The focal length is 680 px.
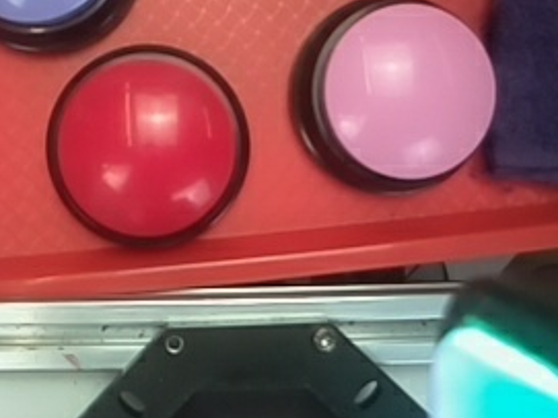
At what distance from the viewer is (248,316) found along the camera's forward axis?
290mm

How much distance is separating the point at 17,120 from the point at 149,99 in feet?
0.23

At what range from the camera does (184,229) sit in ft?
0.90

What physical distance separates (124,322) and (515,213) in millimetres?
179

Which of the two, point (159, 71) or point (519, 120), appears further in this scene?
point (519, 120)

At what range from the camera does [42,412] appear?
28.9 cm

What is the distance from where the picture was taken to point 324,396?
268mm

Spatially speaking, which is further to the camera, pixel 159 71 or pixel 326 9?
pixel 326 9

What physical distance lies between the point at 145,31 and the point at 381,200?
0.13 m

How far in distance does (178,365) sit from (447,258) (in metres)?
0.12

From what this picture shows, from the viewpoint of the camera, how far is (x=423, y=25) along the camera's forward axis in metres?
0.28

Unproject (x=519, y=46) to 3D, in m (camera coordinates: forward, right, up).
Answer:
(0.299, 0.105, 0.070)

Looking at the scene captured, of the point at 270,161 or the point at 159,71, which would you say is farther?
the point at 270,161

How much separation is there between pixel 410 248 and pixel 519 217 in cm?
5.4

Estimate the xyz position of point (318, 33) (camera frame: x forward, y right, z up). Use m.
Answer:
(0.287, 0.017, 0.074)

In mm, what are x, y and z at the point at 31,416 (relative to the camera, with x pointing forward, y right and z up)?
(288, -105, -90)

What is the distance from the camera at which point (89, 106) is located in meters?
0.26

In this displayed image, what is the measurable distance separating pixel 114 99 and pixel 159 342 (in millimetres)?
97

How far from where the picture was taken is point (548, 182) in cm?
30.9

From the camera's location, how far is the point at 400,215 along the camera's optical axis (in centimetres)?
31.4

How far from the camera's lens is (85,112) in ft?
0.85
